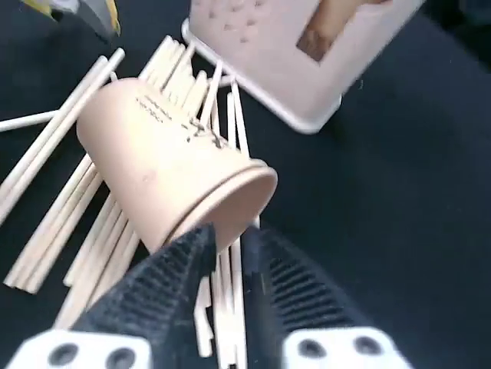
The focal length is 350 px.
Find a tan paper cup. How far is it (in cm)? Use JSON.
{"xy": [176, 178], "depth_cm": 14.4}
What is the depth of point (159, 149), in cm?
15.3
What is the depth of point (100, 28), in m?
0.220
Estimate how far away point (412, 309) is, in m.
0.229
